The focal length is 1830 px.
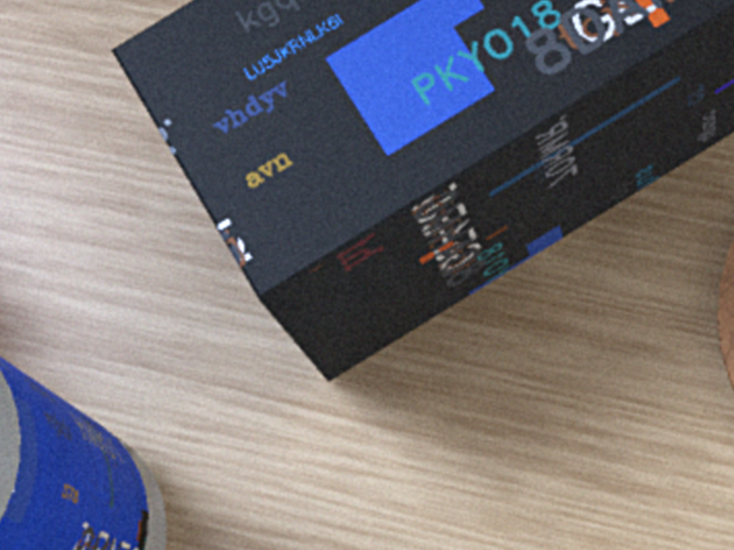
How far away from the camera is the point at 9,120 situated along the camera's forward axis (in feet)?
1.60

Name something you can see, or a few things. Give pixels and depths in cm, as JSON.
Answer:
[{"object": "box", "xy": [457, 67], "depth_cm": 39.1}]

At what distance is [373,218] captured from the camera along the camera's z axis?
384mm

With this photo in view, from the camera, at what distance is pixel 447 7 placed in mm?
395

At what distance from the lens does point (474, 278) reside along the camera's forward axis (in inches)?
17.36
